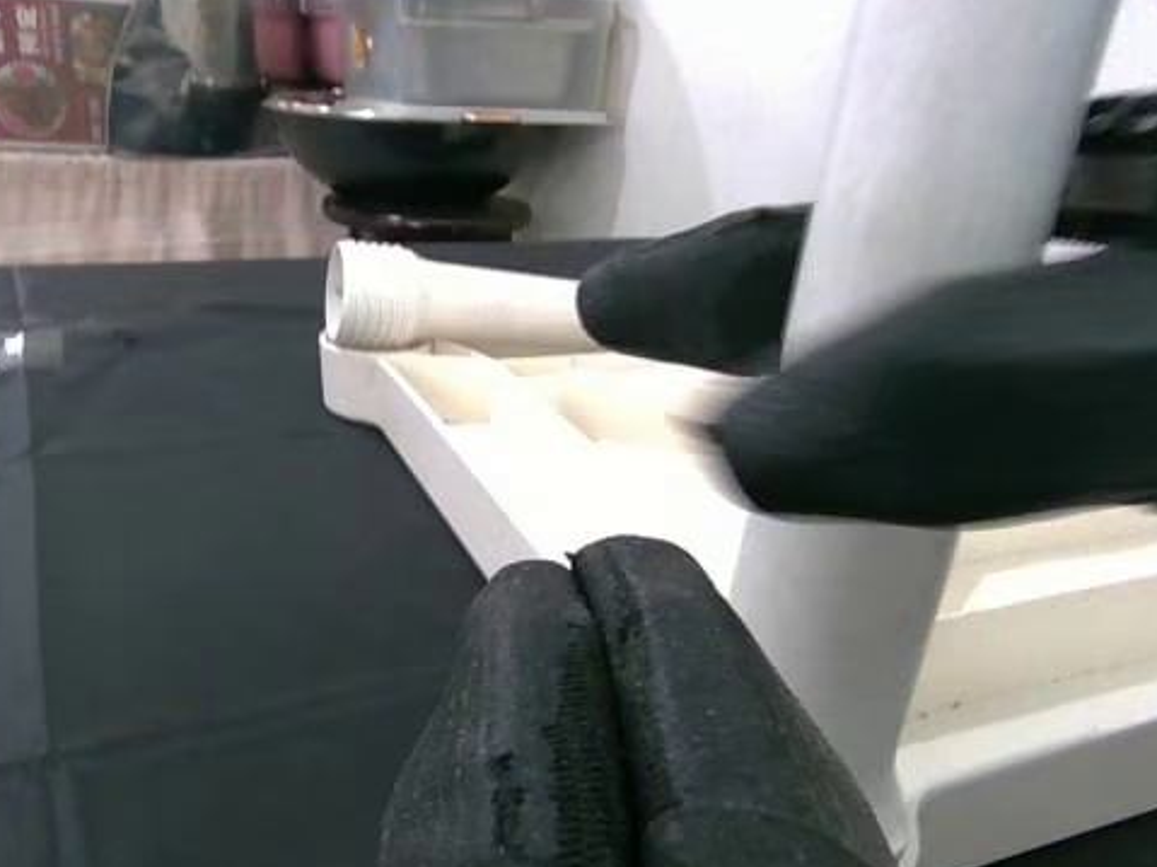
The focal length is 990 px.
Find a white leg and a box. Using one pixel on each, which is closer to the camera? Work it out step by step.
White leg: pixel (984, 15), depth: about 12.0 cm
Box: pixel (491, 44), depth: about 94.9 cm
Comparison: 12.0 < 94.9
Closer to the camera: white leg
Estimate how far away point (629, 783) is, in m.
0.066
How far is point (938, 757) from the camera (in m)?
0.201
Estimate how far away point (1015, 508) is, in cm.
11.0
